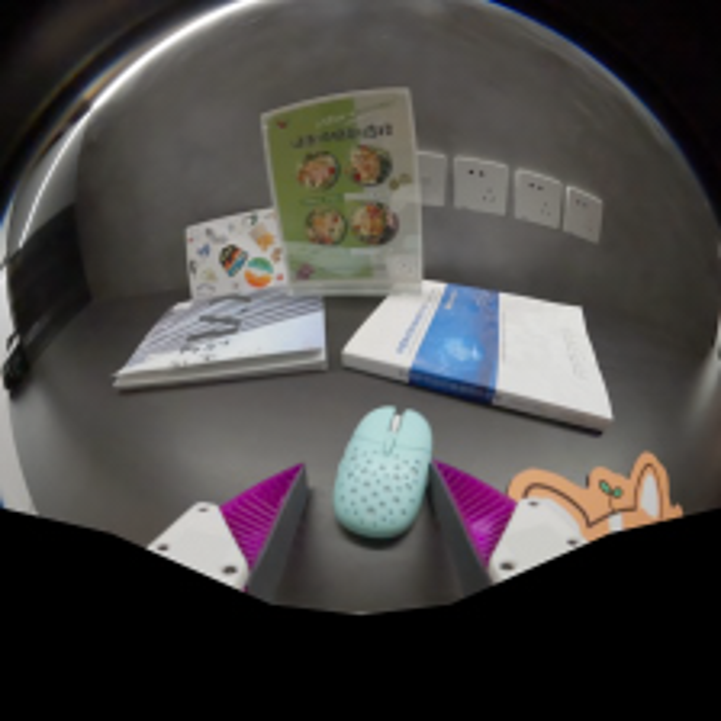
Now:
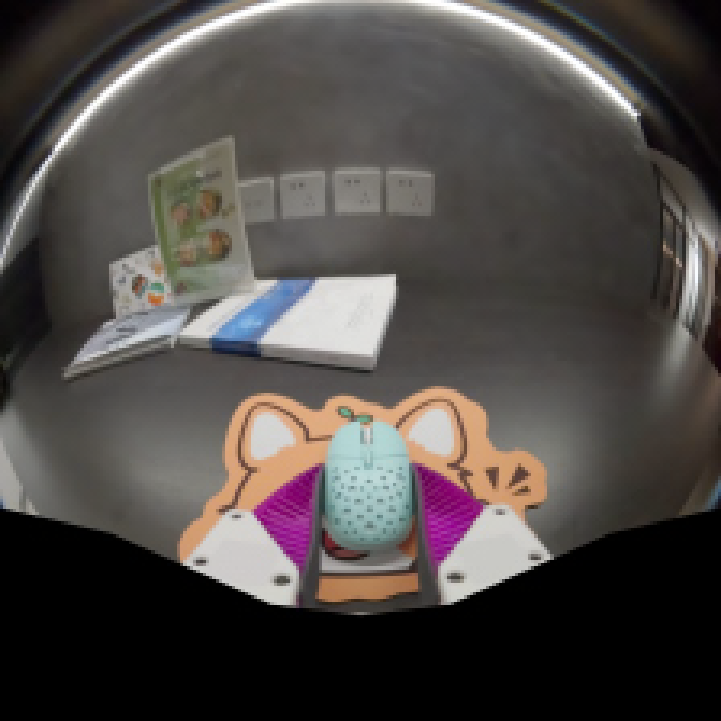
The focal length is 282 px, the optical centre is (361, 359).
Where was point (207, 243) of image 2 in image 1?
[361, 218]
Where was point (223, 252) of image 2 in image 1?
[384, 236]
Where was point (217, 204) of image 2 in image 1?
[383, 170]
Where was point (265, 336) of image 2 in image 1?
[498, 378]
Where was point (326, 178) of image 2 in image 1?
[509, 174]
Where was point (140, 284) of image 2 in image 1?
[232, 258]
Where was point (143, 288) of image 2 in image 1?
[237, 263]
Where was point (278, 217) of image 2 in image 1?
[449, 205]
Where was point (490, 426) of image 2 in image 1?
[668, 485]
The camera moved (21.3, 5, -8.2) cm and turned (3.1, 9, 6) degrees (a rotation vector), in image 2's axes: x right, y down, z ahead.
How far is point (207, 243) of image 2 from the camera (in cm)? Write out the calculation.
In image 1: (361, 218)
Lens distortion: too large to triangulate
Estimated depth ≈ 43.8 cm
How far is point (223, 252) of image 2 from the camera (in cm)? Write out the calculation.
In image 1: (384, 236)
Lens distortion: too large to triangulate
Estimated depth ≈ 45.1 cm
